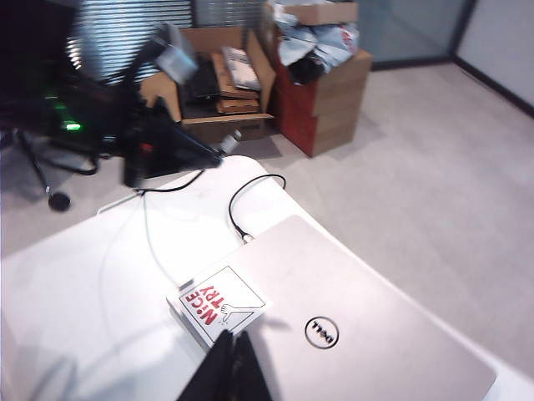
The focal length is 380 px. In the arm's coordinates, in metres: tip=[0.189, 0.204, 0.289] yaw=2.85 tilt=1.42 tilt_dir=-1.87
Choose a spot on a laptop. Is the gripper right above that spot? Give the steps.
Laptop: pixel (359, 326)
Where the gripper would land: below the picture
Offset right in the picture ≈ 0.137 m
Offset up in the picture ≈ 0.201 m
Picture right, in the arm's axes = (cos(yaw), sin(yaw)) = (cos(2.85), sin(2.85)) = (-0.958, 0.287)
Picture up, in the arm's axes = (-sin(yaw), cos(yaw)) = (-0.287, -0.958)
Move = offset right × picture right + offset up × picture up = 0.137 × (-0.958, 0.287) + 0.201 × (-0.287, -0.958) = (-0.189, -0.153) m
Target = tip + move = (0.189, 0.204) + (-0.189, -0.153) = (0.000, 0.051) m
Distance to move = √((-0.189)² + (-0.153)²) = 0.243 m
Lined up (within 0.02 m)? 0.243 ≥ 0.02, so no
